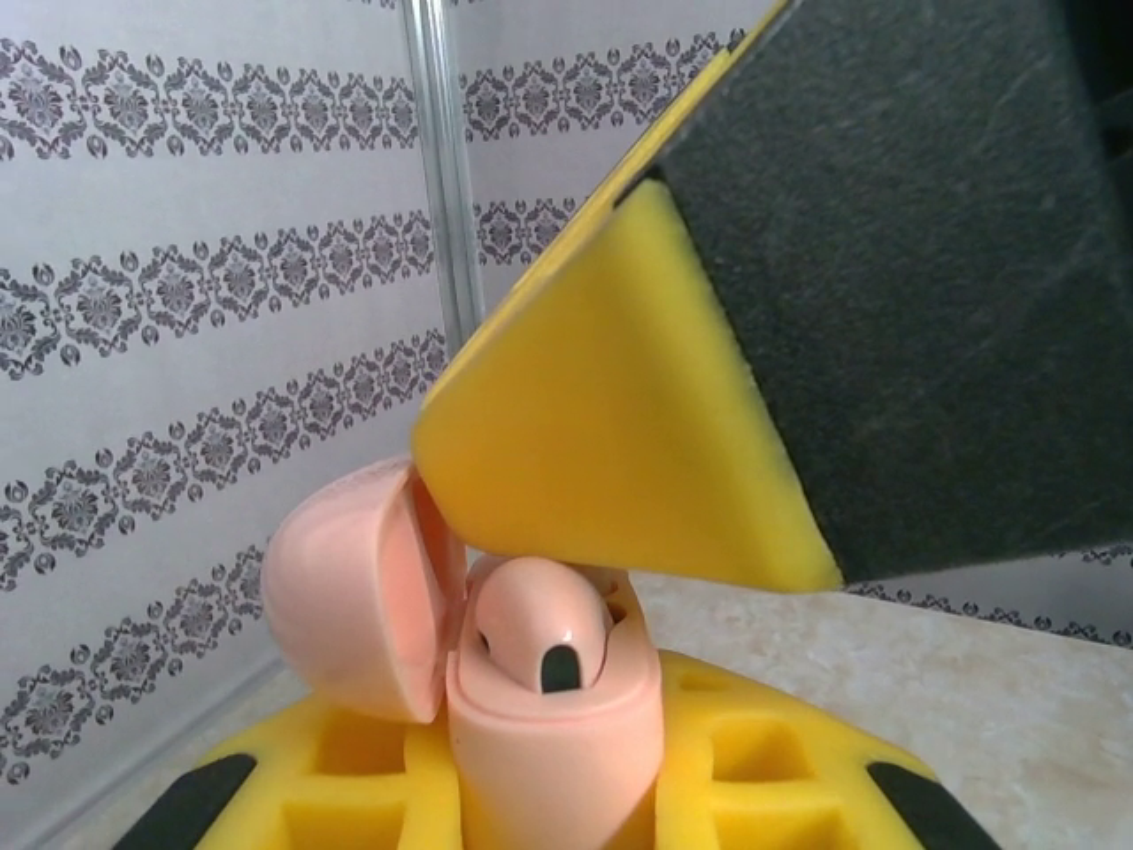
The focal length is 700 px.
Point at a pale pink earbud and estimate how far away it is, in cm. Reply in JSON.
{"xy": [544, 624], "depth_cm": 6.1}
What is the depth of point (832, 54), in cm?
4.6
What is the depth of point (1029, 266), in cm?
5.0
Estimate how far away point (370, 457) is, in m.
0.756
